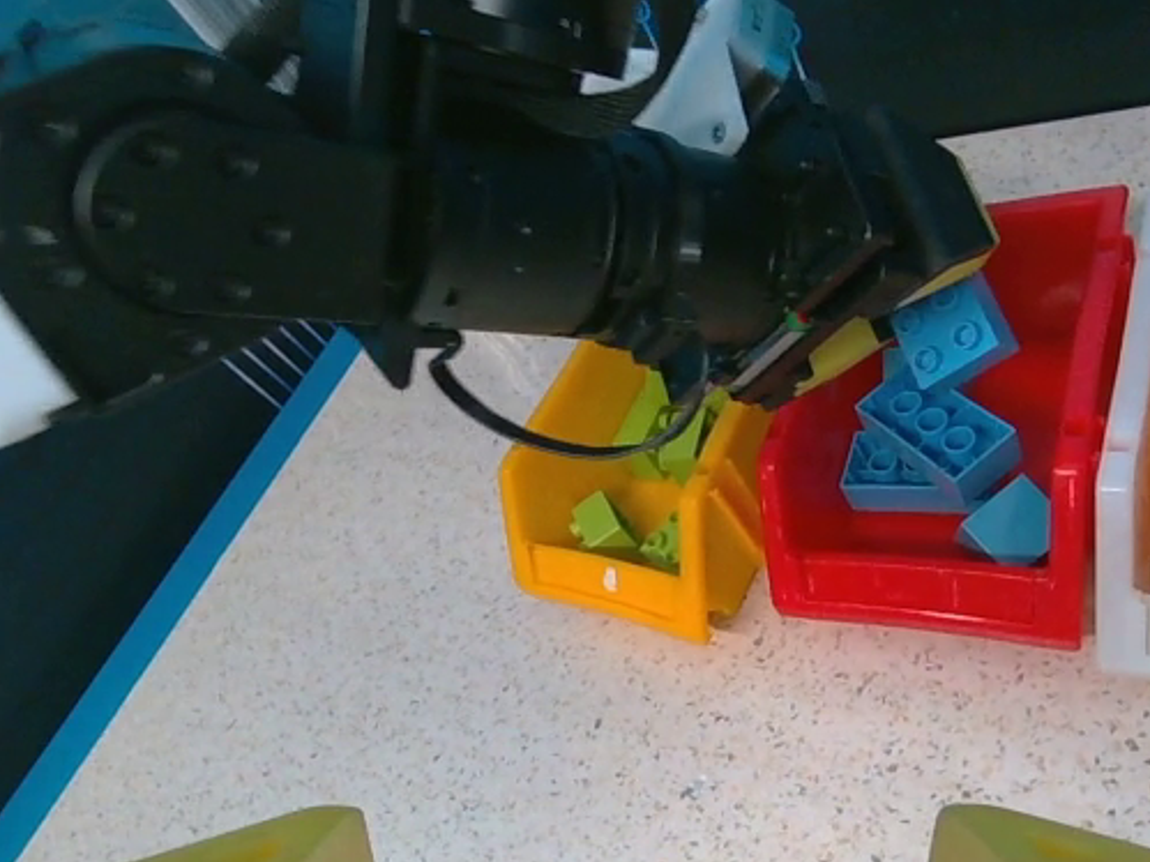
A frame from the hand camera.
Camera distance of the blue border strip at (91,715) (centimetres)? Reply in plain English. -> The blue border strip at (91,715) is at a depth of 64.9 centimetres.
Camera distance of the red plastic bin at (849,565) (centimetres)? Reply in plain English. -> The red plastic bin at (849,565) is at a depth of 35.5 centimetres.
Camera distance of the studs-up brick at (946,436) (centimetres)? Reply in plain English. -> The studs-up brick at (946,436) is at a depth of 36.3 centimetres.
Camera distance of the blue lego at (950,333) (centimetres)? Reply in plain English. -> The blue lego at (950,333) is at a depth of 31.4 centimetres.
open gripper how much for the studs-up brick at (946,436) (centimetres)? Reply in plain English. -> The studs-up brick at (946,436) has a width of 3.6 centimetres.
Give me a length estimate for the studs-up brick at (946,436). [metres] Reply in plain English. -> The estimate for the length of the studs-up brick at (946,436) is 0.065 metres.
